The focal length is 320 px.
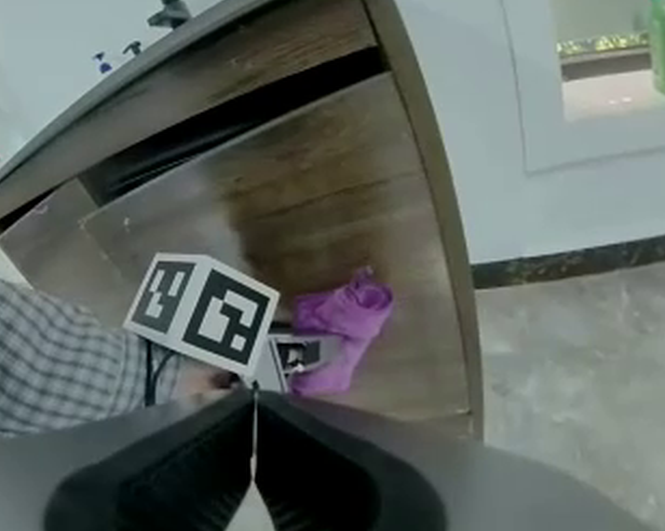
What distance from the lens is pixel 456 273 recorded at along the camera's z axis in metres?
0.318

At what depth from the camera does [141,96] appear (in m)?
0.239

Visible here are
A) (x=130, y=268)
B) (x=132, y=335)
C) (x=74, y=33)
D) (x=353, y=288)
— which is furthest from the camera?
(x=74, y=33)

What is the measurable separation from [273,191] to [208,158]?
0.065m

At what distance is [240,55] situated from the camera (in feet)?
0.701

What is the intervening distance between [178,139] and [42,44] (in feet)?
2.998

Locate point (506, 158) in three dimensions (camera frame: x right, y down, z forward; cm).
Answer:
(40.7, -23.3, 71.3)

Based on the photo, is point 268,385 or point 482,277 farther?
point 482,277

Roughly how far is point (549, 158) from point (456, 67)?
30.4 cm

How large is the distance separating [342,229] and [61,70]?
1036mm

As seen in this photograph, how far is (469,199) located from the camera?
79.4 cm

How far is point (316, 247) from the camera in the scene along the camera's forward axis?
312 millimetres

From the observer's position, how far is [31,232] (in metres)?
0.407

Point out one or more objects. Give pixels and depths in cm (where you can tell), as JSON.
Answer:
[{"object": "cabinet door", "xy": [311, 186], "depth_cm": 27.4}, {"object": "green bottle", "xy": [657, 35]}, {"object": "cloth", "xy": [340, 320], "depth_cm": 31.4}]

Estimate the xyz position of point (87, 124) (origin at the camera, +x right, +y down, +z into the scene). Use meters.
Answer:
(-0.257, -0.151, 0.261)

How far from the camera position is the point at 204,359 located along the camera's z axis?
0.623ft

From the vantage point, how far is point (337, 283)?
33.9cm

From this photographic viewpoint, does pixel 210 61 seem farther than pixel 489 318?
No
